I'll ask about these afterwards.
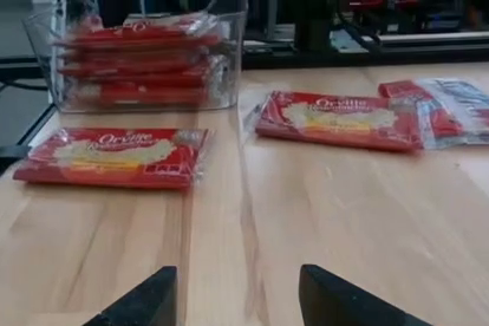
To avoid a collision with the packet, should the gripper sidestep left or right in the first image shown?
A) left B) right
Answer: B
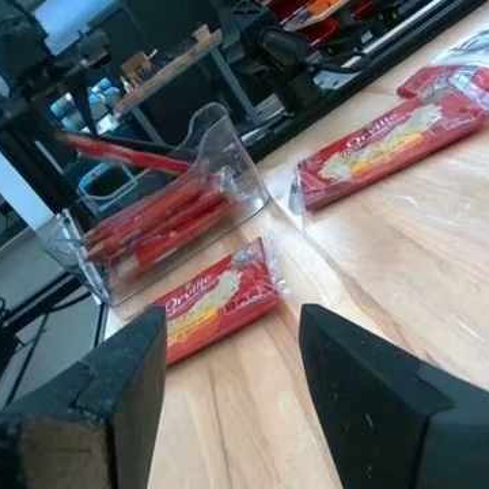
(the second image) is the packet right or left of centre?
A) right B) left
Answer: A
